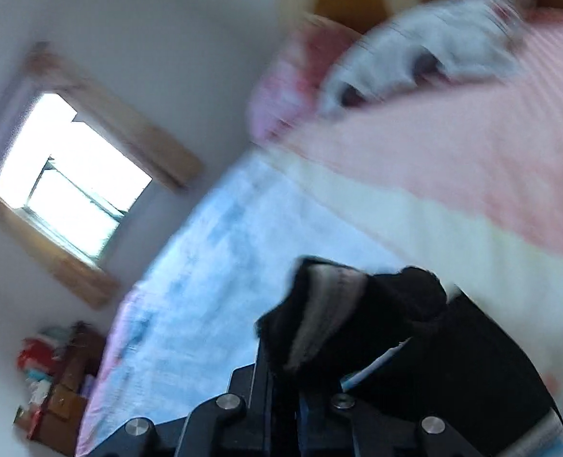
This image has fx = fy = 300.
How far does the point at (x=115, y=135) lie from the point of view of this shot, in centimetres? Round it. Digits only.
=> 192
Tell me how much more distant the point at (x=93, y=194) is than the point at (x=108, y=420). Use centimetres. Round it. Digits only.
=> 155
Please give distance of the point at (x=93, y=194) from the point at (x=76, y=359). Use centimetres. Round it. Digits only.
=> 144
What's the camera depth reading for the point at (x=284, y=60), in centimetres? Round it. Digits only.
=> 103
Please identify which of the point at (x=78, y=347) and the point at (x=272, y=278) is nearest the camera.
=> point at (x=272, y=278)
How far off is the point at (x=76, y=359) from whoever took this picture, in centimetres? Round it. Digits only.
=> 192
